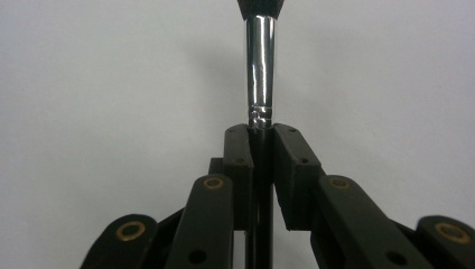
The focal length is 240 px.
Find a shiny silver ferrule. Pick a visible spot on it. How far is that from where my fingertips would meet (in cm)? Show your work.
Where the fingertips would meet: at (256, 148), depth ≈ 11.2 cm
Shiny silver ferrule: at (259, 24), depth ≈ 8.9 cm
Forward = object depth - fingertip depth = 8.9 - 11.2 = -2.3 cm
Right of the fingertips ≈ -0.1 cm
Down from the fingertips ≈ -4.7 cm
Total distance = √(forward² + right² + down²) = √((-2.3)² + (-0.1)² + (-4.7)²) = 5.2 cm
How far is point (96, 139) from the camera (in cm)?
16.4
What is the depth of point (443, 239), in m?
0.052
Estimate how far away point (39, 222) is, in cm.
15.2
